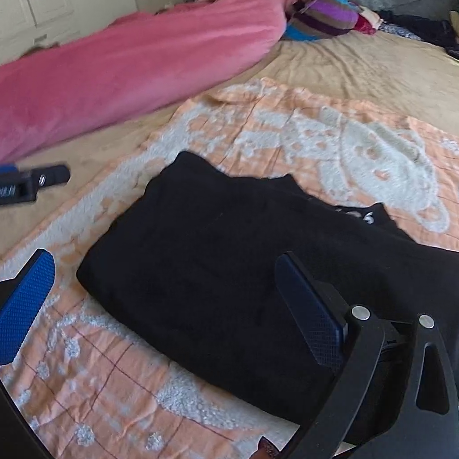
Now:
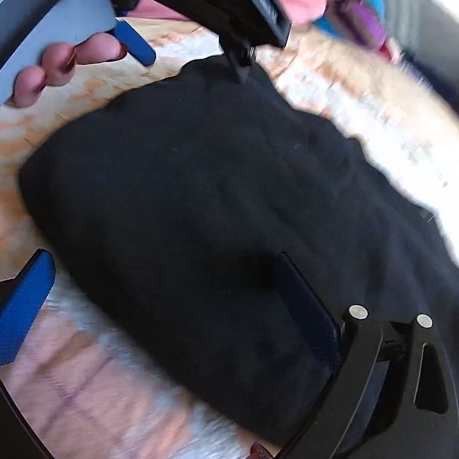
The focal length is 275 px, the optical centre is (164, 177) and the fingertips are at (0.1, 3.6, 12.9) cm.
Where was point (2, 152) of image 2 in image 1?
[65, 261]
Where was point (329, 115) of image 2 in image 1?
[279, 157]
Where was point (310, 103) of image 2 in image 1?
[262, 152]
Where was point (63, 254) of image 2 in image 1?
[108, 307]
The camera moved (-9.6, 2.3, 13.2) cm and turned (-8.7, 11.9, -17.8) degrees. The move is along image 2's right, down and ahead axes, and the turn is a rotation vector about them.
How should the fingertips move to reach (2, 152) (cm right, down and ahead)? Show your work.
Match in image 1: (65, 261)
Lens distortion: too large to triangulate
Depth by eye: about 15.3 cm
Right of the camera: about -10.4 cm
Down from the camera: about -1.6 cm
From the fingertips = (right, down, depth) - fingertips = (-10.4, -1.6, 15.3) - (0.1, 3.6, 12.9) = (-10.5, -5.2, 2.4) cm
Between the fingers? no
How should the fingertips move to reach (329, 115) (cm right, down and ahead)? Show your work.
Match in image 1: (279, 157)
Lens distortion: too large to triangulate
Depth by eye: about 27.9 cm
Right of the camera: about 19.6 cm
Down from the camera: about -7.5 cm
From the fingertips = (right, down, depth) - fingertips = (19.6, -7.5, 27.9) - (0.1, 3.6, 12.9) = (19.5, -11.1, 15.0) cm
Between the fingers? no
